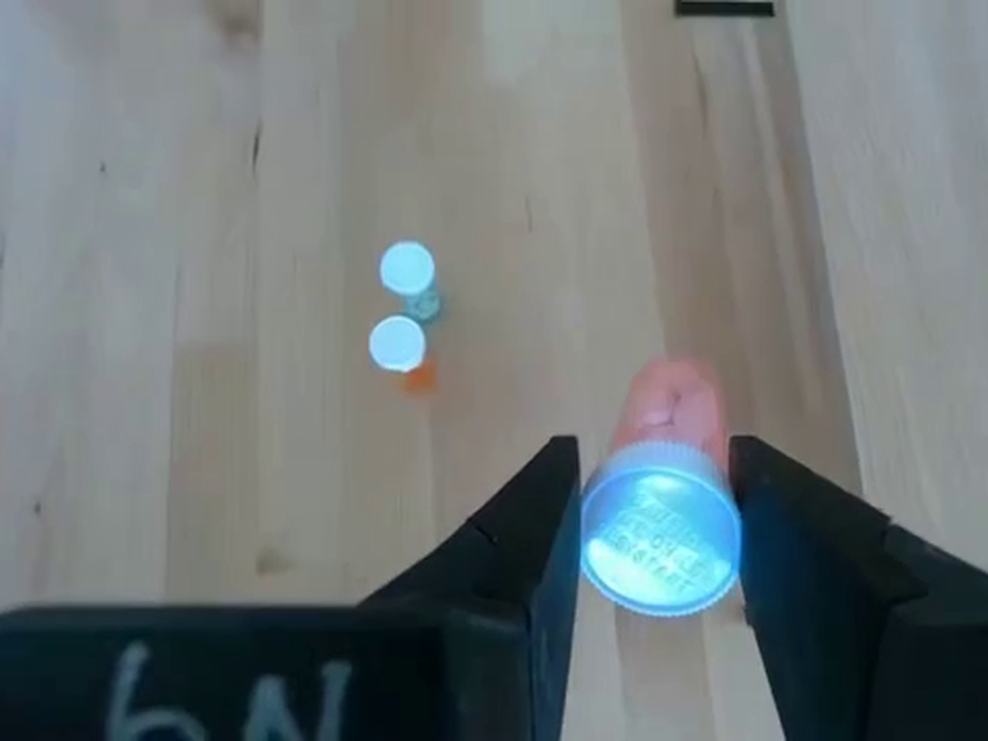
Set the gripper width for the white cap at x=398, y=342: how wide is it?
(a) 2.6 centimeters (b) 5.2 centimeters

(a) 2.6 centimeters

What distance separates the white cap at x=398, y=342 from the camera?
(a) 11.4 centimeters (b) 19.3 centimeters (c) 32.6 centimeters (d) 54.9 centimeters

(c) 32.6 centimeters

